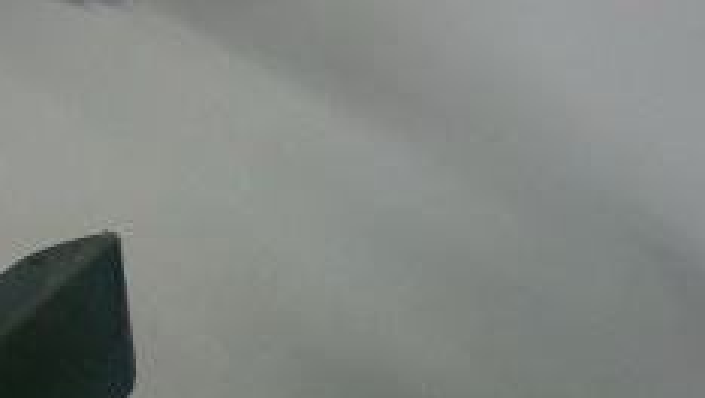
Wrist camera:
- What depth does the camera see the point at (405, 324) at?
- around 13.9 cm
- What depth does the camera see the point at (37, 146) at?
- around 16.9 cm
- What depth does the camera see the point at (290, 224) at?
- around 15.2 cm
- What depth does the camera see the point at (266, 369) at?
- around 13.8 cm
- What depth does the camera see the point at (140, 67) at?
- around 17.6 cm
- What depth does the camera see the point at (25, 1) at?
- around 19.0 cm
- So how far away from us is the point at (221, 309) in this picture?
- around 14.5 cm
